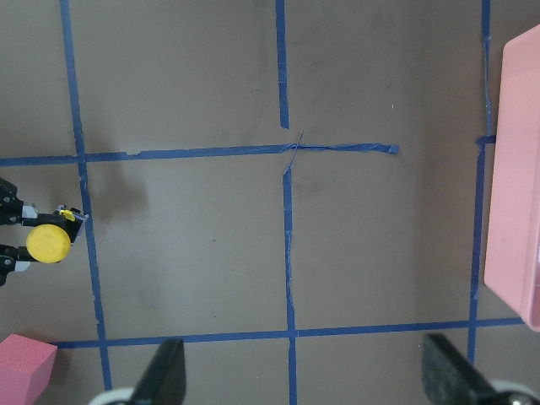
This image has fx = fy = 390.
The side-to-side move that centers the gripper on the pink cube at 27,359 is 306 mm to the left.
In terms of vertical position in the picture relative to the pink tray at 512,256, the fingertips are further down.
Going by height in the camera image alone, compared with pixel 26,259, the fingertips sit lower.
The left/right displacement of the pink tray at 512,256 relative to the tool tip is 252 mm to the right.
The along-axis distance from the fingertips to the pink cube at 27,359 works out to 286 mm.
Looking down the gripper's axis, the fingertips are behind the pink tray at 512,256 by 273 mm.
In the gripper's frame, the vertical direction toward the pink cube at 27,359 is down.
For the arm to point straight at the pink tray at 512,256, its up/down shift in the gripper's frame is 29 mm down.
